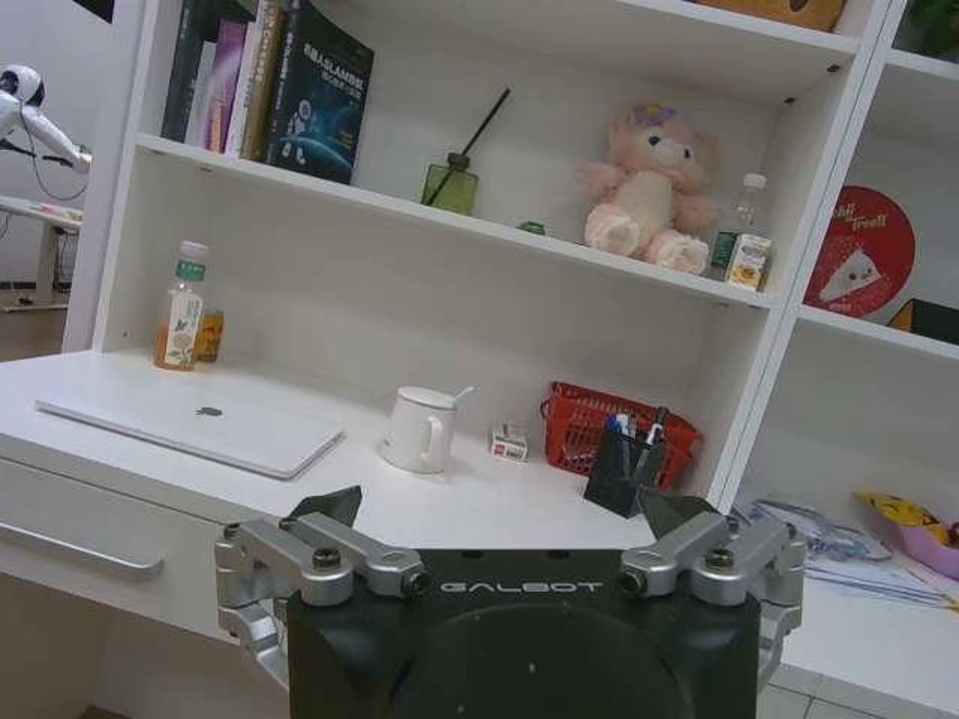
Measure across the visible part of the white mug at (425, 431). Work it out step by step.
Physical size ≈ 8.2 cm
Opposite edges: (390, 421), (451, 438)
Size in pixels = √((451 - 390)² + (438 - 421)²) = 63 px
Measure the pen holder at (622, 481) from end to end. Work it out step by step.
Physical size ≈ 10.6 cm
Opposite edges: (612, 511), (636, 440)
Size in pixels = √((636 - 612)² + (511 - 440)²) = 75 px
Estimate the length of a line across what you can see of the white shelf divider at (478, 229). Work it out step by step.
Physical size ≈ 95.0 cm
Opposite edges: (138, 143), (771, 304)
Size in pixels = √((771 - 138)² + (304 - 143)²) = 653 px
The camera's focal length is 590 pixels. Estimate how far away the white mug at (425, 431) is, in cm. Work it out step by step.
Distance = focal length × physical size / size in pixels = 590 × 8.2 / 63 = 76.8 cm
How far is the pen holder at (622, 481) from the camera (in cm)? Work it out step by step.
Distance = focal length × physical size / size in pixels = 590 × 10.6 / 75 = 83.4 cm
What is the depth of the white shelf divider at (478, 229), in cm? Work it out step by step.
Distance = focal length × physical size / size in pixels = 590 × 95.0 / 653 = 85.8 cm
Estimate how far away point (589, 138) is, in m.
1.028
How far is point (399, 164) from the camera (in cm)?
106.5
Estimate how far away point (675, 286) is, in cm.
88.1
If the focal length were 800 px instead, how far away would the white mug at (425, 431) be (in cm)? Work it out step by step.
Distance = focal length × physical size / size in pixels = 800 × 8.2 / 63 = 104.1 cm
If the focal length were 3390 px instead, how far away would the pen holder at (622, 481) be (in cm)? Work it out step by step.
Distance = focal length × physical size / size in pixels = 3390 × 10.6 / 75 = 479.1 cm
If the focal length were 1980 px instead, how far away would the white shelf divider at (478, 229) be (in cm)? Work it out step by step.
Distance = focal length × physical size / size in pixels = 1980 × 95.0 / 653 = 288.1 cm
